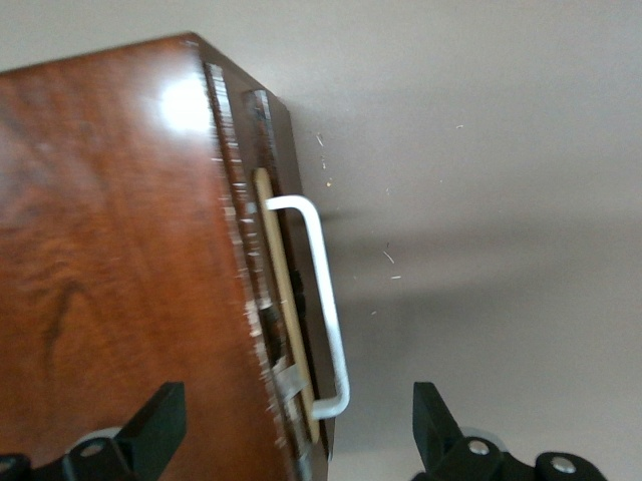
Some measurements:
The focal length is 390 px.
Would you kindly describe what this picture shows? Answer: A glossy brown wooden piece with a pale bar handle on its side stands against a plain grey surface, with two black gripper fingers at the bottom edge.
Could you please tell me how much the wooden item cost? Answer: I'm afraid I can't tell its price from a photo.
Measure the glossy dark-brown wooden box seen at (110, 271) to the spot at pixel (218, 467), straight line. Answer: Around 5.5 inches, point to point.
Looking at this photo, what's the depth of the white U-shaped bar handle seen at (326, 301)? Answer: About 10.5 inches from the camera.
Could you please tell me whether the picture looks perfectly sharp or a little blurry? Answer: A little blurry
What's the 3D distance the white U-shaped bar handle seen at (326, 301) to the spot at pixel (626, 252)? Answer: Around 13.5 inches.
